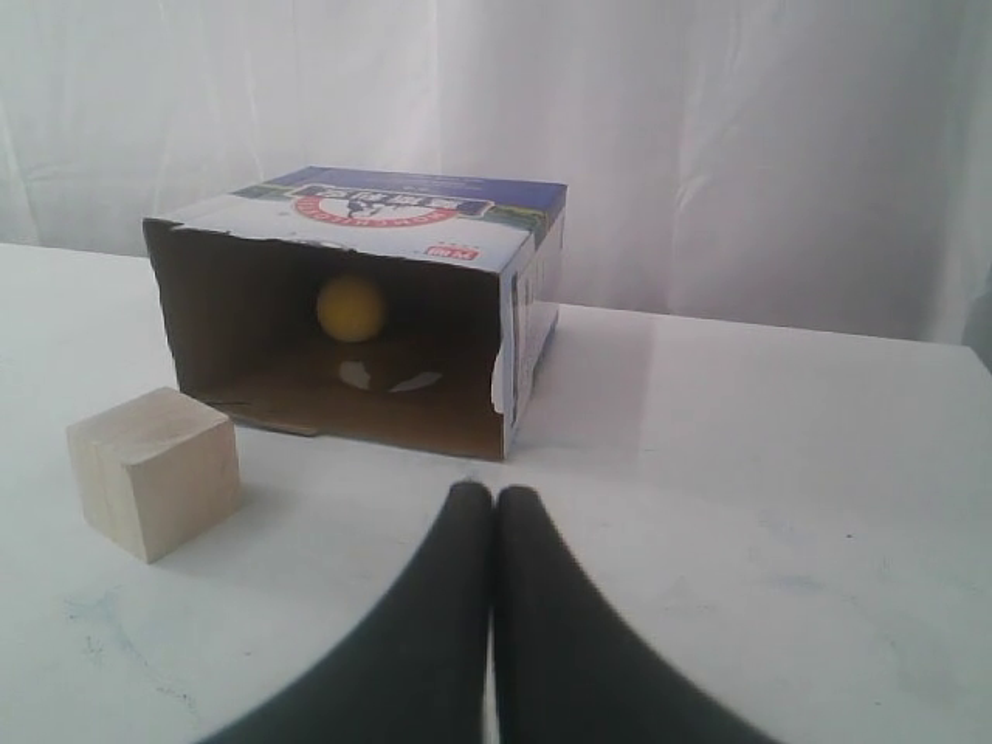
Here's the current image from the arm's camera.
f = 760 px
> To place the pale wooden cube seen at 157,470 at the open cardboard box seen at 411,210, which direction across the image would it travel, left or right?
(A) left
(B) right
B
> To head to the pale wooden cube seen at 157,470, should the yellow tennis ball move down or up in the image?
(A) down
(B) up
A
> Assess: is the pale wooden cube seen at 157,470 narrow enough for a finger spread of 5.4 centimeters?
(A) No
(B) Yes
A
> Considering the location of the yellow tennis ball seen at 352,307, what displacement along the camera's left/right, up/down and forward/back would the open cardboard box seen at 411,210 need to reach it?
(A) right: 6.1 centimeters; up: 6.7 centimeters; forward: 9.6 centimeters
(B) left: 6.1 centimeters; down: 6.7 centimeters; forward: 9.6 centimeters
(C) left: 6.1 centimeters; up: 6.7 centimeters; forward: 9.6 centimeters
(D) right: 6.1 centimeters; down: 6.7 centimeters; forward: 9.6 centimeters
B
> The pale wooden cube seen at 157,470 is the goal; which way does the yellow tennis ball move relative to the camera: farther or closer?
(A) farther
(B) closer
B
